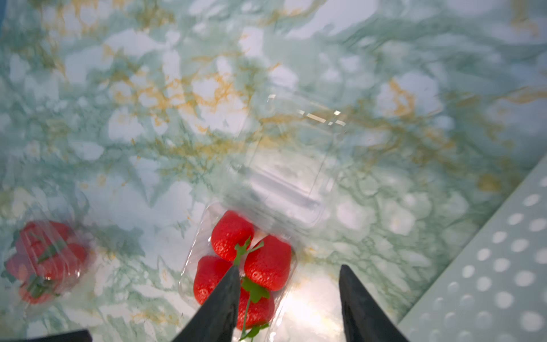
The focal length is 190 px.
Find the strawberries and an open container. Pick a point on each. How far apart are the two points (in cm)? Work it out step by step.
Strawberries: pixel (230, 233), depth ≈ 17.3 cm
Open container: pixel (204, 219), depth ≈ 20.8 cm
Difference across the image ≈ 3.8 cm
Depth difference = 20.8 - 17.3 = 3.5 cm
Total distance = √(difference across the image² + depth difference²) = √(3.8² + 3.5²) = 5.2 cm
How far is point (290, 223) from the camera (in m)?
0.185
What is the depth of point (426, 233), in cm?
15.8
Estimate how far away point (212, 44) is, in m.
0.211
